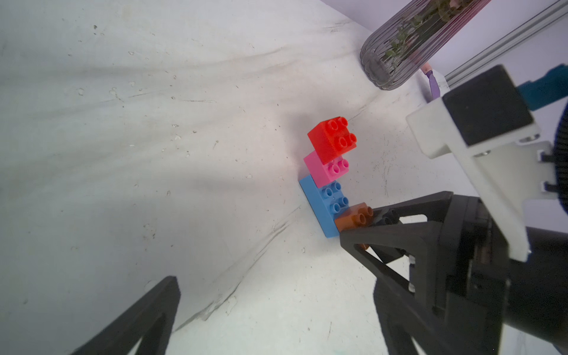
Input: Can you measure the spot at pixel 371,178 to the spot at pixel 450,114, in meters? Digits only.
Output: 0.17
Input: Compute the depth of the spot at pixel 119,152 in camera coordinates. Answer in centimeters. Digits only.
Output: 15
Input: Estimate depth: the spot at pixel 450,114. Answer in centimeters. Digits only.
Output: 11
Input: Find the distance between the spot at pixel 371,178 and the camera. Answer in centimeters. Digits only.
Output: 28
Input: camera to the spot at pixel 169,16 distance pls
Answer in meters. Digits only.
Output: 0.20
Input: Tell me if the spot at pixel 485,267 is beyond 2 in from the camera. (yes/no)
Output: Yes
